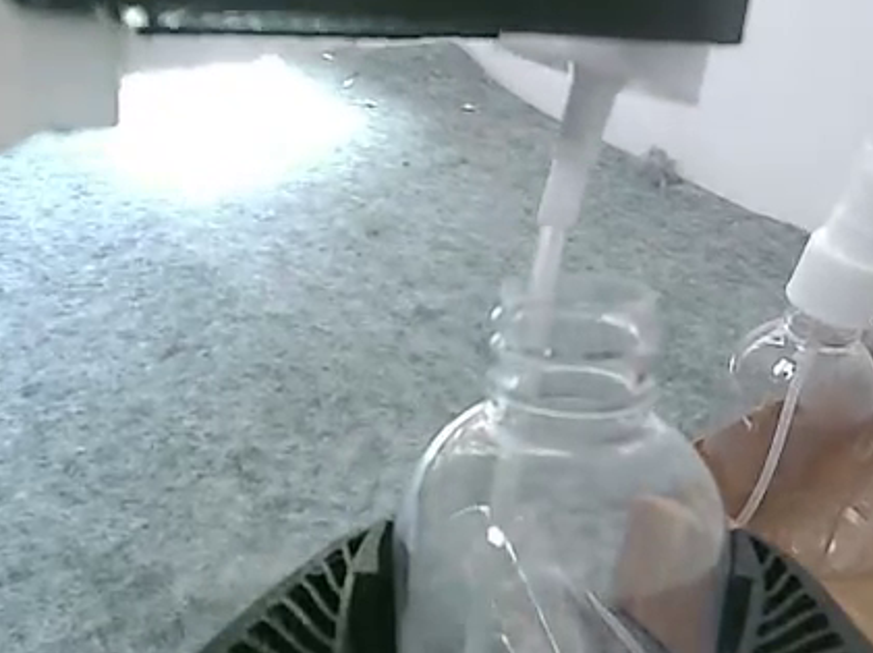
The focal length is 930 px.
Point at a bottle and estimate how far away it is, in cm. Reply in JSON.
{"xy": [562, 550], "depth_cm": 11.4}
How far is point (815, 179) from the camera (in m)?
0.575
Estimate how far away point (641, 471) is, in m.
0.116
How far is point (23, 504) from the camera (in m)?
0.275
